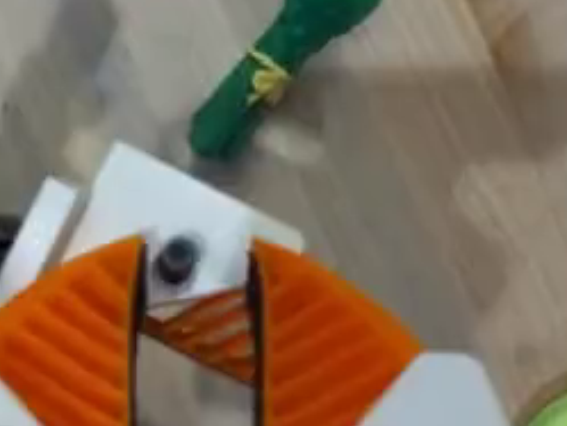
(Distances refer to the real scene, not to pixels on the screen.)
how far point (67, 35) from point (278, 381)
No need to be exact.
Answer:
Around 28 cm, point to point.
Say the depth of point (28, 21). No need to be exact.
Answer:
Approximately 37 cm.
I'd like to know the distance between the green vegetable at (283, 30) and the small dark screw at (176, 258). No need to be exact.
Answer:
I get 17 cm.
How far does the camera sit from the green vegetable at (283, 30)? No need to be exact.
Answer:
The camera is 35 cm from the green vegetable at (283, 30).
